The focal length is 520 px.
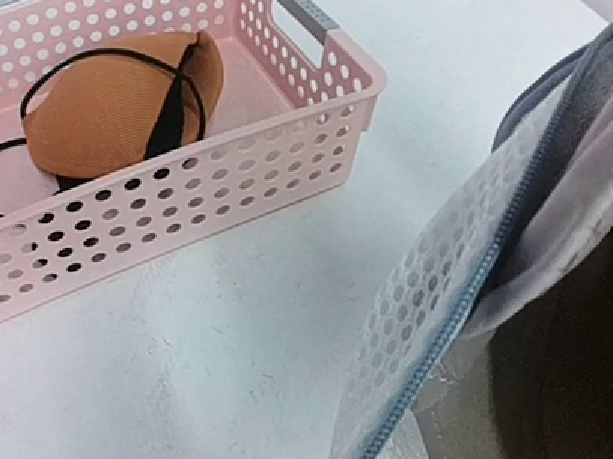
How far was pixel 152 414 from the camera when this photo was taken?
0.783 ft

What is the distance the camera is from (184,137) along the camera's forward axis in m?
0.298

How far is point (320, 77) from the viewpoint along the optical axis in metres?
0.322

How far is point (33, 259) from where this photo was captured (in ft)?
0.770

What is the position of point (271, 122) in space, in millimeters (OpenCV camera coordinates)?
(-17, -51, 245)

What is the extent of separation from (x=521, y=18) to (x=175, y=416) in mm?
512

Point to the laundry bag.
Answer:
(437, 313)

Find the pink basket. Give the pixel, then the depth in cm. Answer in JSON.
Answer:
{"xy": [166, 215], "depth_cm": 26.4}

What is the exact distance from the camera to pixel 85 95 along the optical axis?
11.39 inches

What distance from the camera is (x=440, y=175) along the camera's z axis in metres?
0.346

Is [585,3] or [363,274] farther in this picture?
[585,3]

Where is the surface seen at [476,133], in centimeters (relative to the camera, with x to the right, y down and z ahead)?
(12.9, -7.4, 37.4)

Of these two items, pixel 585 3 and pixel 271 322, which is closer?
pixel 271 322

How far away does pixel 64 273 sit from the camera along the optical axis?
0.256 m

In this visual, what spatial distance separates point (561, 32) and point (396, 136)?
288 mm

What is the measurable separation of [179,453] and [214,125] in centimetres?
22.4

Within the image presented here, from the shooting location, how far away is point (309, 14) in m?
0.308

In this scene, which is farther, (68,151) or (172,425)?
(68,151)

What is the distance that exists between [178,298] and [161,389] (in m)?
0.053

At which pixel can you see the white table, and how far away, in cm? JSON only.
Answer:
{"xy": [166, 373], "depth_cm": 25.2}
